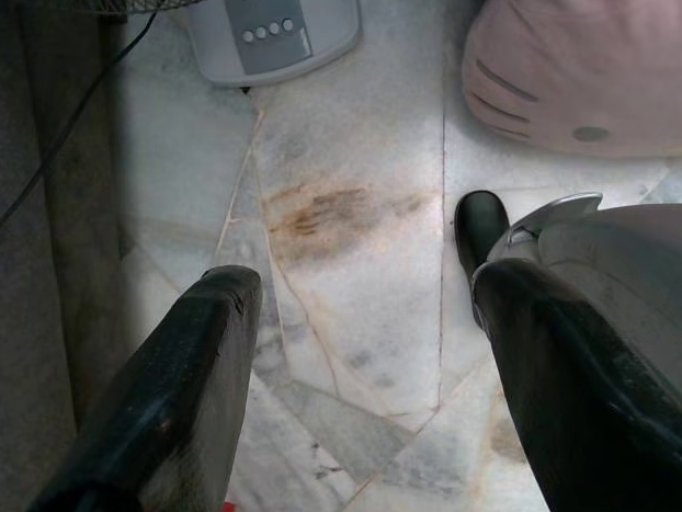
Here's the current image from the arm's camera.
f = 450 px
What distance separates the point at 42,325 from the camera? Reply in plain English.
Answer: The distance between the lens and the point at 42,325 is 44.7 cm.
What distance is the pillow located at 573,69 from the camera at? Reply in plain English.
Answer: Along the camera's viewing axis, the pillow located at 573,69 is 38.6 cm out.
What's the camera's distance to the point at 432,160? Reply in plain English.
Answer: The estimated depth of the point at 432,160 from the camera is 61.1 cm.
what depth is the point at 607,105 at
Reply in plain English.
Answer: The distance between the camera and the point at 607,105 comes out to 40.7 cm.
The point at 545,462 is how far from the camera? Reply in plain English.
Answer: From the lens, the point at 545,462 is about 7.4 cm away.
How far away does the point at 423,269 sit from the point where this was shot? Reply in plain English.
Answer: The camera is separated from the point at 423,269 by 63.0 cm.
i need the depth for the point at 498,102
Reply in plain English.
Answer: The camera is separated from the point at 498,102 by 48.5 cm.
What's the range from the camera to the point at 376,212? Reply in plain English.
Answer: The range from the camera to the point at 376,212 is 63.3 cm.
